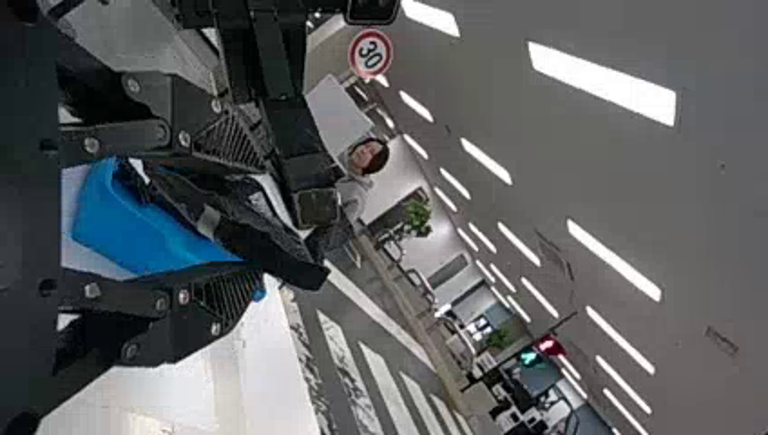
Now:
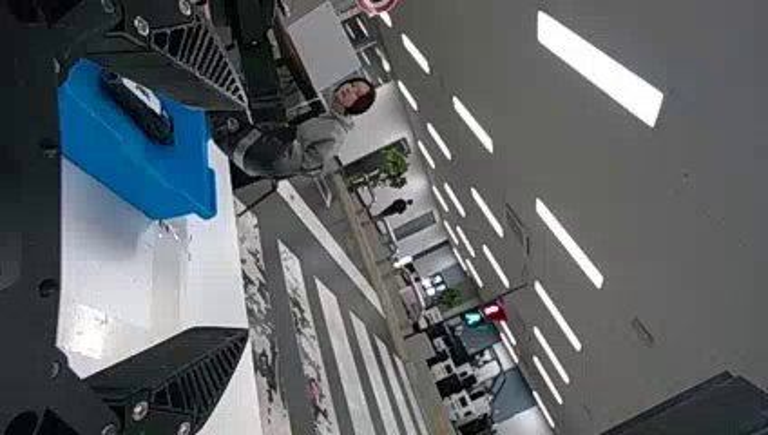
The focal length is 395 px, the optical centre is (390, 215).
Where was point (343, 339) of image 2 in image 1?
[399, 404]
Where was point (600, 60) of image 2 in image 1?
[601, 74]
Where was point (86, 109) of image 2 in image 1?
[131, 211]
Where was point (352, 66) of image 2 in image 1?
[361, 128]
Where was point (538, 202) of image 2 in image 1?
[571, 223]
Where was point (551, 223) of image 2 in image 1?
[589, 243]
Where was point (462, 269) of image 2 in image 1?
[505, 306]
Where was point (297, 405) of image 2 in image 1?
out of view
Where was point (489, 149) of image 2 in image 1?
[508, 181]
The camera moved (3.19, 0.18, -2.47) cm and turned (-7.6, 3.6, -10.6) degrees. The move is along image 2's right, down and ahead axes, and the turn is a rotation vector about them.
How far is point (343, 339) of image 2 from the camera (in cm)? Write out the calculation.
In image 1: (399, 404)
Lens distortion: small
Without the rotation = (399, 404) rotated by (7.6, -3.6, 10.6) degrees = (346, 340)
Disparity in x = 346 − 343 = 3 px, too small to triangulate
Depth by eye ≈ 393.0 cm
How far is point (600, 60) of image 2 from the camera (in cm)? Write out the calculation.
In image 1: (601, 74)
Lens distortion: small
Without the rotation = (601, 74) rotated by (7.6, -3.6, 10.6) degrees = (607, 59)
Disparity in x = 607 − 600 = 7 px, too small to triangulate
Depth by eye ≈ 259.8 cm
